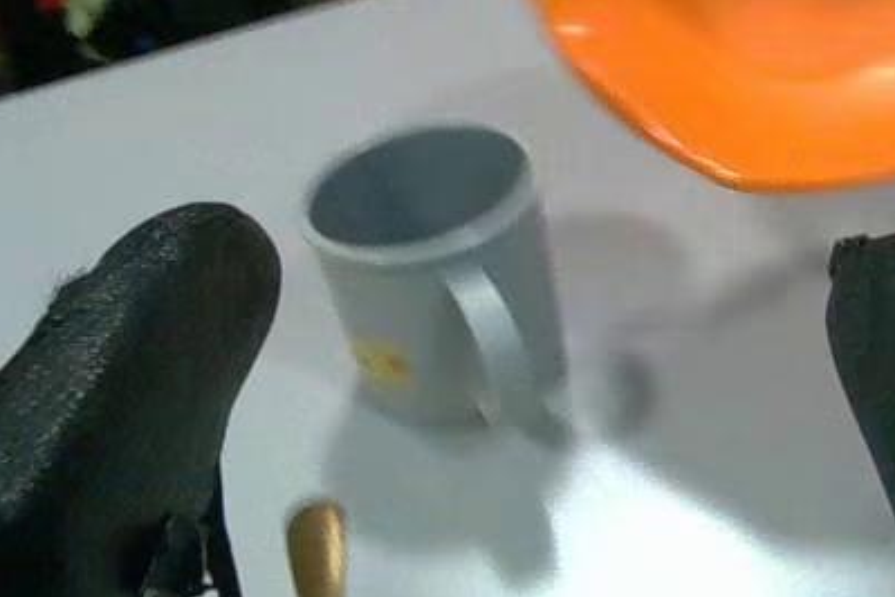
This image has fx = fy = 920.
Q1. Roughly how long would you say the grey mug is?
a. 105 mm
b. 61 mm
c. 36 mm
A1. a

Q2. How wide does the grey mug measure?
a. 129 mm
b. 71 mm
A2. b

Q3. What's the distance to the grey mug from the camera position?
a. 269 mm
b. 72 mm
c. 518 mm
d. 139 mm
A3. a

